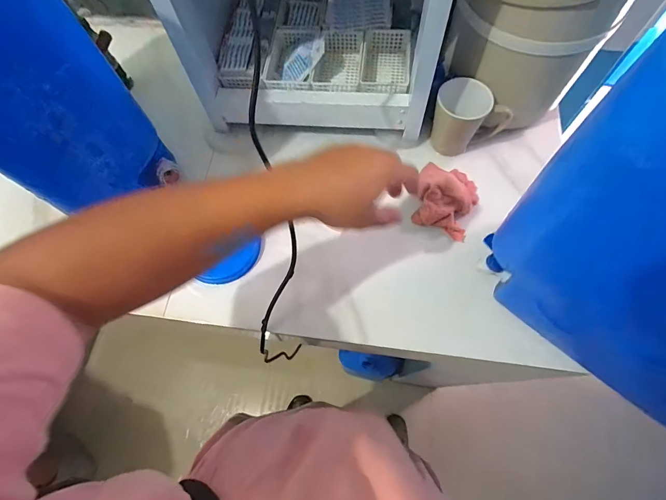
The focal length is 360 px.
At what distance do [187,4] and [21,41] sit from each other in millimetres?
209

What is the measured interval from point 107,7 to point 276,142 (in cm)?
53.1

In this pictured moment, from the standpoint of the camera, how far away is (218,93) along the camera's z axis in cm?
57.2

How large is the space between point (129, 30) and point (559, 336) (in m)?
0.986

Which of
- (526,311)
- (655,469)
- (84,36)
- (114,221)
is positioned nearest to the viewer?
(114,221)

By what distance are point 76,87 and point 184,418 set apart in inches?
54.23

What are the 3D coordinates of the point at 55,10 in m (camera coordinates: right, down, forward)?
(-0.256, -0.222, 0.332)

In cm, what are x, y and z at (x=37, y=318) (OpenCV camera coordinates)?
(-18.8, 4.4, 22.8)

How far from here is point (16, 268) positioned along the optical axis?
237 mm

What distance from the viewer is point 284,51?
621mm

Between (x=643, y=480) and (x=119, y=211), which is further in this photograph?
(x=643, y=480)

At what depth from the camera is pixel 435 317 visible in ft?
1.762

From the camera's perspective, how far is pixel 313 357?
1428 millimetres

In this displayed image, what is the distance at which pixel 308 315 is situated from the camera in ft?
1.729

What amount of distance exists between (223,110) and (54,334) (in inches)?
18.00

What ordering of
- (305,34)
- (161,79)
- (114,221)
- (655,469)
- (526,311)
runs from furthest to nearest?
(655,469), (161,79), (305,34), (526,311), (114,221)

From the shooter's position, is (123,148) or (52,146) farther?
(123,148)

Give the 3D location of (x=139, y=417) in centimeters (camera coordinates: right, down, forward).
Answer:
(-66.9, 58.0, 124.0)

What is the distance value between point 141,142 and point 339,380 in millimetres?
1124

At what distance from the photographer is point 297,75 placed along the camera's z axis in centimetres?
58.7

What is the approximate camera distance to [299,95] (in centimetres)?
55.9

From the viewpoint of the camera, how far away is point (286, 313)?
0.519 metres
